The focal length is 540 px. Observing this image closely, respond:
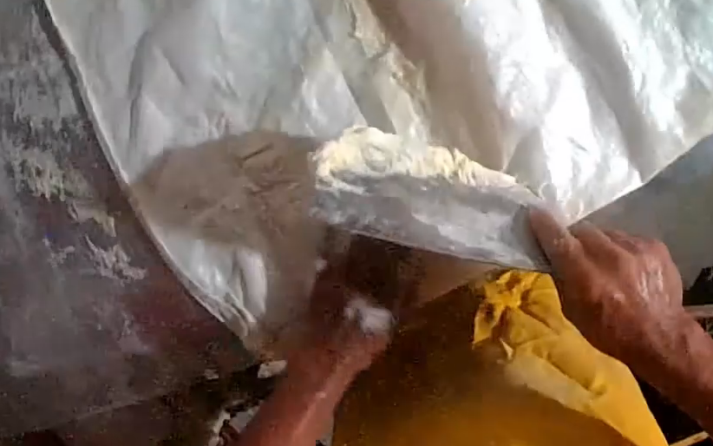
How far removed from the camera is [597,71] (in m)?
0.421

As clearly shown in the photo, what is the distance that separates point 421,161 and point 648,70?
22.4 cm

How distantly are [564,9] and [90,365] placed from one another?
69.2cm

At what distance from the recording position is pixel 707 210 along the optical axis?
1.172 m

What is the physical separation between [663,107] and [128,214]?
1.789 ft

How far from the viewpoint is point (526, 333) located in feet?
1.905

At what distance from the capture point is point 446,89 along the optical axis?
17.31 inches

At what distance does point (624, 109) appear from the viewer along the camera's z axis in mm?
424

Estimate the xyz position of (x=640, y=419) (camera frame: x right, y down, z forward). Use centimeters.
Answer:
(27.3, 21.3, 46.3)

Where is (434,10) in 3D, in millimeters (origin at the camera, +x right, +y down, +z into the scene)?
(60, -174, 411)

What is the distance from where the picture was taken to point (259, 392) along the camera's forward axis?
0.562m

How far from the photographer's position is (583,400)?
0.464m

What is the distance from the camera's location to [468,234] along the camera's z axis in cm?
37.4

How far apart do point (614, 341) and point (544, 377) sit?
159 millimetres

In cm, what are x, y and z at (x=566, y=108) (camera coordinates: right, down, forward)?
(18.0, -9.8, 42.8)

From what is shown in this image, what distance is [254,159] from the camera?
19.59 inches

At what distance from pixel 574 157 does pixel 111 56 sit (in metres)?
0.463
